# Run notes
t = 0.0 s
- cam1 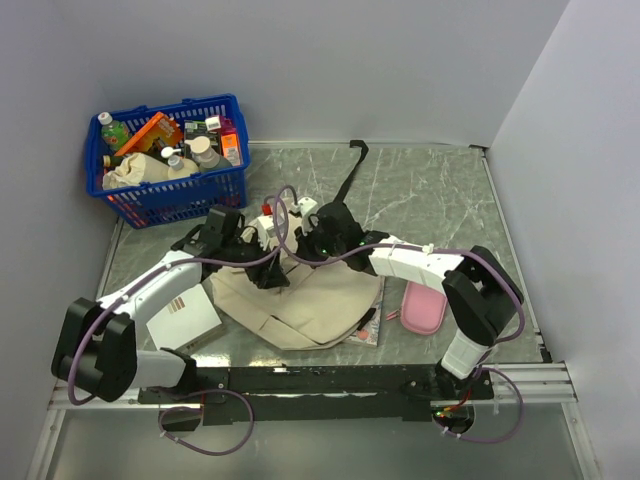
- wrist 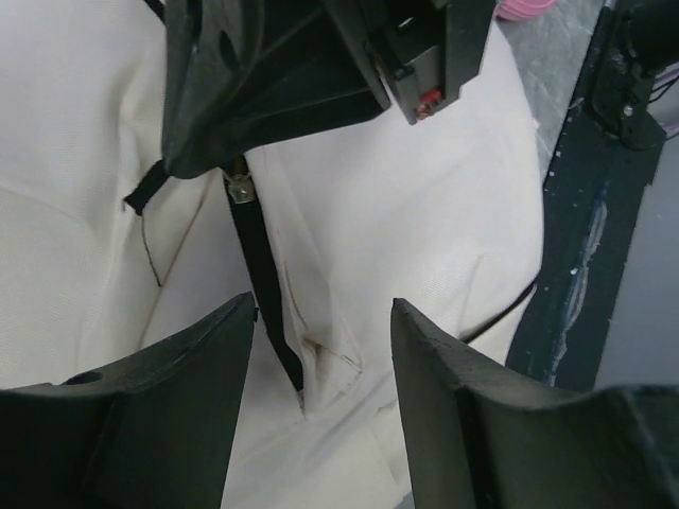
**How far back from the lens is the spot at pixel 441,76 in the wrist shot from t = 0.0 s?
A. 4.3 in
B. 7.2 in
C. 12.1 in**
A

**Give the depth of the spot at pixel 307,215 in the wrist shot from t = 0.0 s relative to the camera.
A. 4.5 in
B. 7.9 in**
B

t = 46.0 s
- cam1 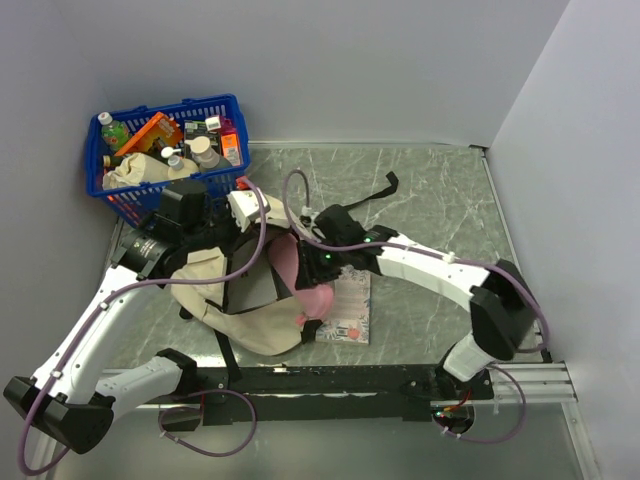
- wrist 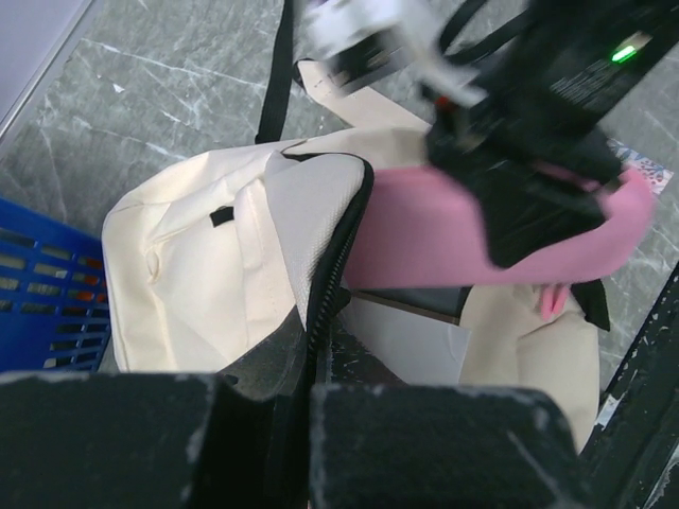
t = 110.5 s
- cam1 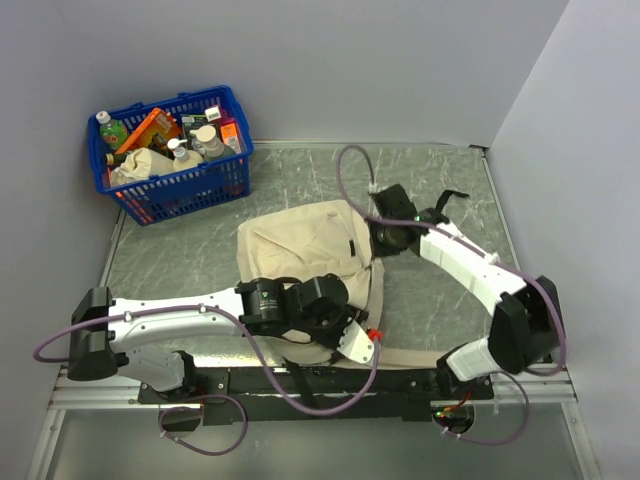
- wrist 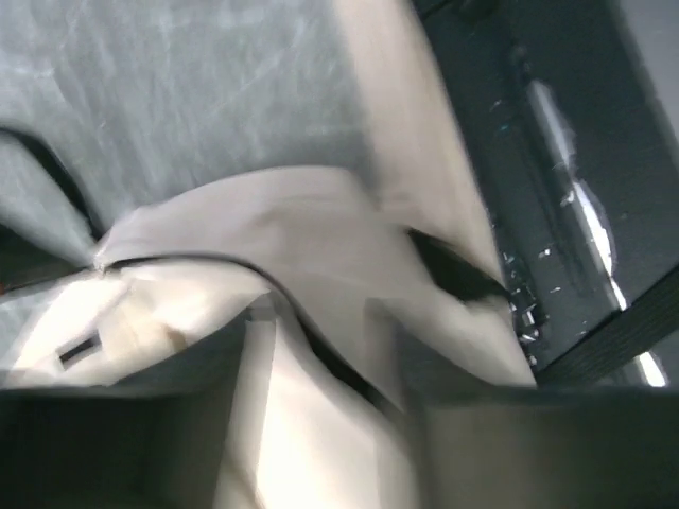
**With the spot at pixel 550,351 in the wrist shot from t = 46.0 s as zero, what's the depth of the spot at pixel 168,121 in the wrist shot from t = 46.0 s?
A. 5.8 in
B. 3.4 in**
A

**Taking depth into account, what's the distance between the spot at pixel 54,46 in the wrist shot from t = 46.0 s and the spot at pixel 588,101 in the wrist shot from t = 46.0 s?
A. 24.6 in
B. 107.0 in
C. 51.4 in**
A

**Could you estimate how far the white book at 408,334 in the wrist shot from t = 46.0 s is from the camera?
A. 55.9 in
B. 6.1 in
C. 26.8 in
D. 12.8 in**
D

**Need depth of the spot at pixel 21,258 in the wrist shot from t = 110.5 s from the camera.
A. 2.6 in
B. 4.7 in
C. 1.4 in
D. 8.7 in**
D

